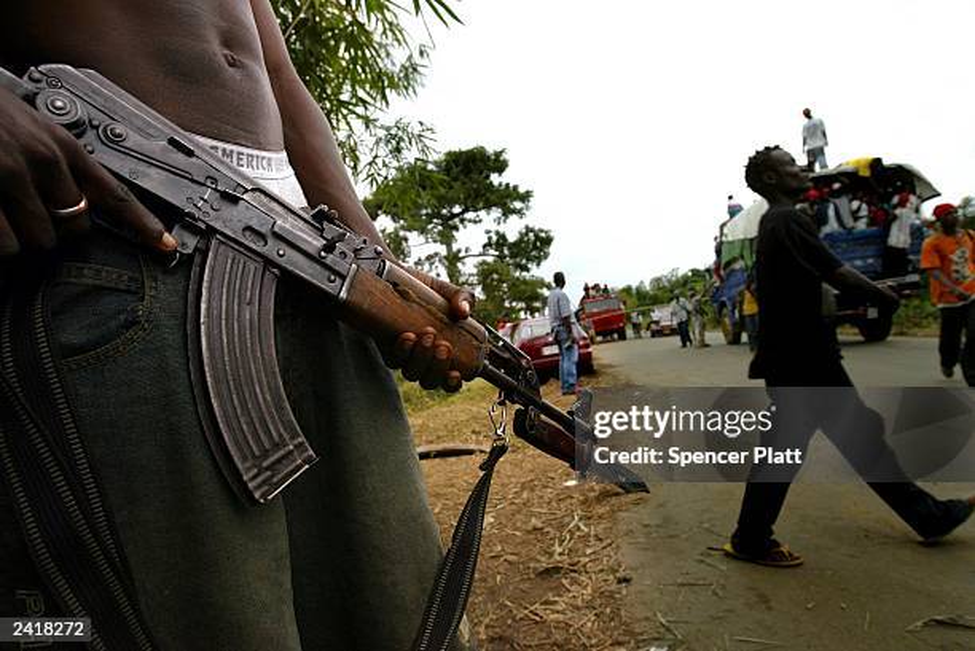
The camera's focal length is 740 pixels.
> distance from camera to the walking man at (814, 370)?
About 297cm.
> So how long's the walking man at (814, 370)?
About 167cm.
